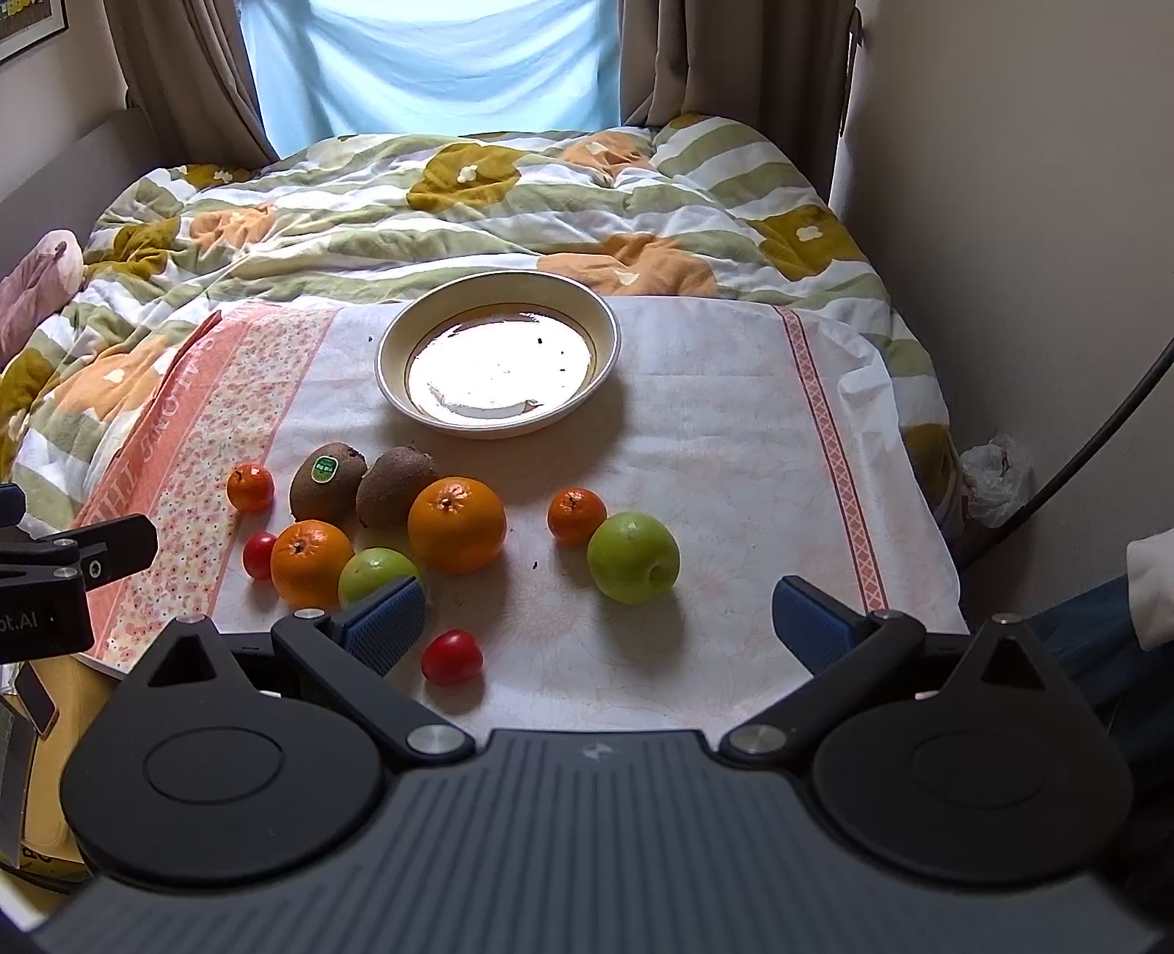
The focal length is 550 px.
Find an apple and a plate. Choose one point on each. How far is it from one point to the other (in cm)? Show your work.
Apple: at (632, 558), depth: about 30.0 cm
Plate: at (499, 293), depth: about 49.8 cm
Offset across the image: about 23.6 cm
Depth offset = 49.8 - 30.0 = 19.8 cm
Straight-line distance = sqrt(offset across the image^2 + depth offset^2) = sqrt(23.6^2 + 19.8^2) = 30.8 cm
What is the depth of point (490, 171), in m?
1.002
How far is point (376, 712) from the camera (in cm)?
6.2
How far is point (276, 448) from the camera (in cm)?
40.5
